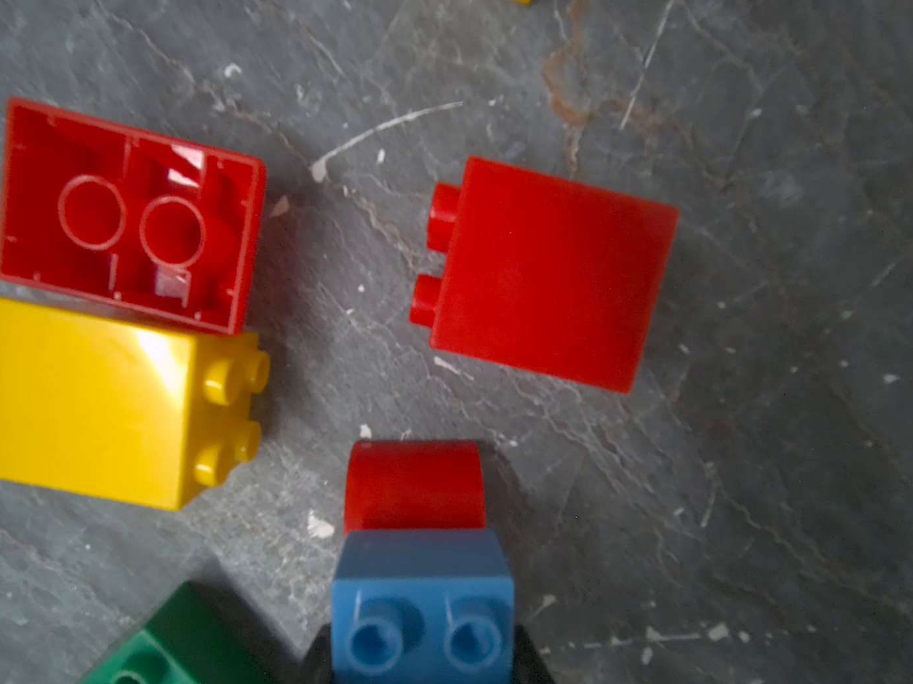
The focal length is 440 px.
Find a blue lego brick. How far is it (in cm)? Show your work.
Position in the image: (424, 585)
Edges: (332, 657), (512, 657)
Apparent size = 512 - 332 = 180 px
True size ≈ 3.0 cm
Distance = focal length × true size / apparent size = 440 × 3.0 / 180 = 7.3 cm
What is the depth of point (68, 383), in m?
0.080
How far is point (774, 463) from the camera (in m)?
0.115
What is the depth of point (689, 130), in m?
0.104
